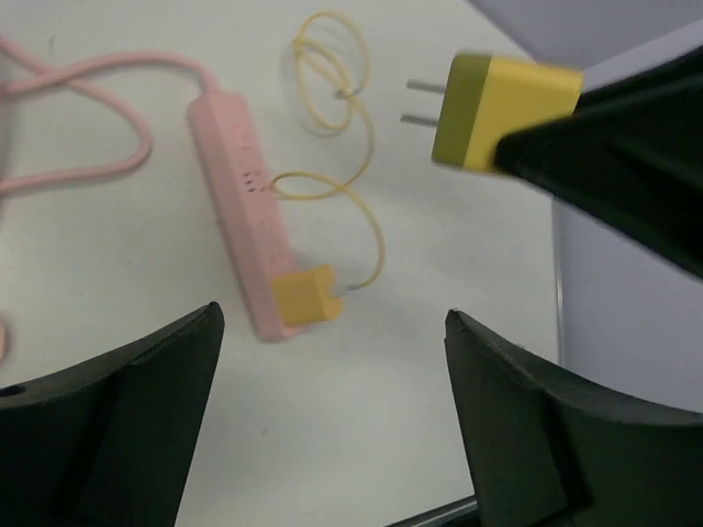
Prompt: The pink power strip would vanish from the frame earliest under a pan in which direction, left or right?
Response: Right.

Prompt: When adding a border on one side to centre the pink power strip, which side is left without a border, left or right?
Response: Right.

